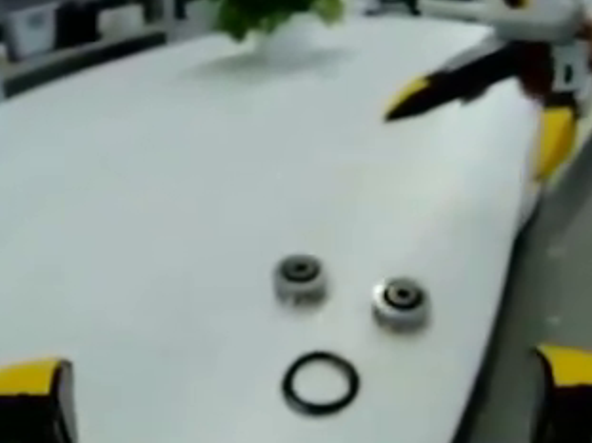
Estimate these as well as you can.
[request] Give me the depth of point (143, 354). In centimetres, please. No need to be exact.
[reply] 26 centimetres
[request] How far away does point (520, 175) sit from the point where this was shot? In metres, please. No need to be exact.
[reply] 0.44 metres
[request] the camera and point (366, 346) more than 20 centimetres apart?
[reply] yes
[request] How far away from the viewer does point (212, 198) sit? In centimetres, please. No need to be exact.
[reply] 43 centimetres
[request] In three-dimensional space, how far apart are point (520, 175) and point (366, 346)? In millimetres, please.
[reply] 322 millimetres
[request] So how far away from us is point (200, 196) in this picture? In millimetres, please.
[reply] 434 millimetres
